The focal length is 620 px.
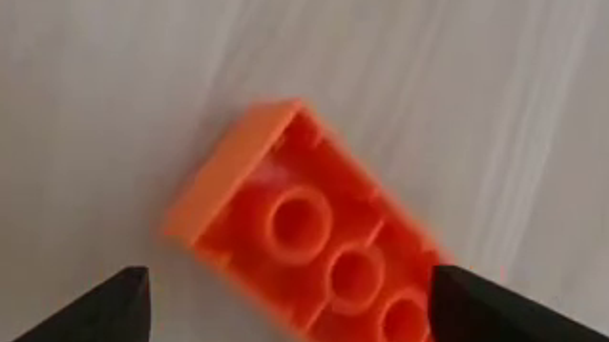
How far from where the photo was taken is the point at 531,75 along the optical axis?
0.166 m

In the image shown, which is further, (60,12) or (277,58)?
(277,58)

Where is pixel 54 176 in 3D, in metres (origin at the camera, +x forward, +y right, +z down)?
(0.109, -0.046, 0.001)

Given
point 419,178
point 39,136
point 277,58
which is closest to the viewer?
point 39,136

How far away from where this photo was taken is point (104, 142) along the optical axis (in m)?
0.114

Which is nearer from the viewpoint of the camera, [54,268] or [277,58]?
[54,268]

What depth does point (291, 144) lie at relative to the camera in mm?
114

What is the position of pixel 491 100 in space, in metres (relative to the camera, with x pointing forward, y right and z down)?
(0.160, 0.045, -0.017)

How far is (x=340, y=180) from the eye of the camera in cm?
11.8

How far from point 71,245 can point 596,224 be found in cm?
14.2

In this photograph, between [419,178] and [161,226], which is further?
[419,178]

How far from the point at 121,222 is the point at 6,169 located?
23 mm

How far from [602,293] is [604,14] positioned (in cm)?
7.7

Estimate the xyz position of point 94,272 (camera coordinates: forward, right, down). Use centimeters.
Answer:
(11.4, -4.0, 1.9)

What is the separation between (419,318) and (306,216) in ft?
0.111

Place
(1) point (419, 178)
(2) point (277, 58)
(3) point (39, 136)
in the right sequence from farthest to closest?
(1) point (419, 178) → (2) point (277, 58) → (3) point (39, 136)

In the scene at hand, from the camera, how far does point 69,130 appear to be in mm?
110

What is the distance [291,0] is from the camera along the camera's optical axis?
0.431ft

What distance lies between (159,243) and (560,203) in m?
0.110

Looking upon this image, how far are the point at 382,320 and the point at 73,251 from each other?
0.061m

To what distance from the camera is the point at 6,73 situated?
104mm

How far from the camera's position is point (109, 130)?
114mm

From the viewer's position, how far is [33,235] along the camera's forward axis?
0.108 m
